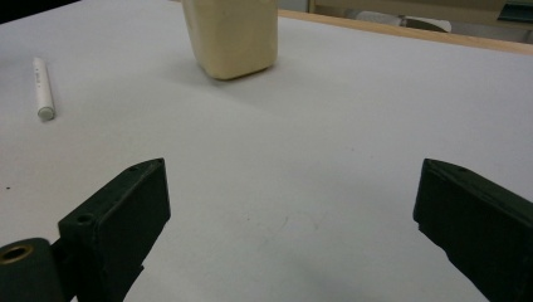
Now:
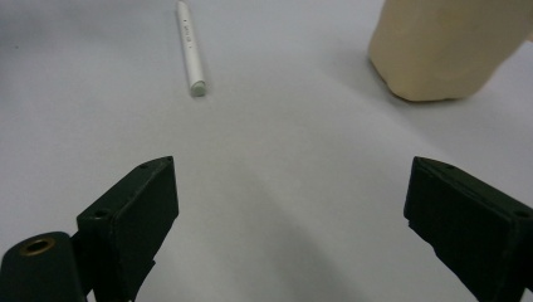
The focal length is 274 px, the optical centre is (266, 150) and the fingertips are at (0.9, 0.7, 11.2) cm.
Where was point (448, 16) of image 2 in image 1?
[202, 8]
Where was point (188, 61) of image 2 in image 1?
[37, 96]
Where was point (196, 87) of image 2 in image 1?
[42, 112]
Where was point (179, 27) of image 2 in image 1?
[33, 74]
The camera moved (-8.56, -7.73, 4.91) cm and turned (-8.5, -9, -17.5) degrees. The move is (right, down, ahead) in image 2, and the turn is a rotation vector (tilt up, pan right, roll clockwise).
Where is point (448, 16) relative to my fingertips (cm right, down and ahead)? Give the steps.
Match in image 1: (202, 8)
Lens distortion: small
With the camera's turn undone = (202, 8) rotated by (8.5, 9, 17.5) degrees = (297, -53)
Disparity in x = 297 − 448 = -151 px
Pixels from centre = 297 − 266 = 31 px
Depth = (focal length × move right − pixels from centre × move ahead) / disparity = (274 × (-8.56) − 31 × 4.91) / (-151) = (-2345.44 − 152.21) / (-151) = -2497.65 / (-151) = 16.5 cm
Right of the camera ≈ 11.1 cm
Down from the camera ≈ -8.2 cm
From the fingertips = (right, down, depth) − fingertips = (11.1, -8.2, 16.5) − (0.9, 0.7, 11.2) = (10.2, -8.9, 5.3) cm
Is that point where the fingertips would close? no
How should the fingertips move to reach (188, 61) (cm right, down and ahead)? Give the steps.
Match in image 1: (37, 96)
Lens distortion: small
With the camera's turn undone = (37, 96) rotated by (8.5, 9, 17.5) degrees = (122, 3)
Disparity in x = 122 − 188 = -66 px
Pixels from centre = 122 − 266 = -144 px
Depth = (focal length × move right − pixels from centre × move ahead) / disparity = (274 × (-8.56) − (-144) × 4.91) / (-66) = (-2345.44 − (-707.04)) / (-66) = -1638.4 / (-66) = 24.8 cm
Right of the camera = (x − centre x) × depth / focal length = (188 − 266) × 24.8 / 274 = -7.1 cm
Down from the camera = (y − centre y) × depth / focal length = (61 − 150) × 24.8 / 274 = -8.1 cm
From the fingertips = (right, down, depth) − fingertips = (-7.1, -8.1, 24.8) − (0.9, 0.7, 11.2) = (-8.0, -8.8, 13.6) cm
Is that point where the fingertips would close? no
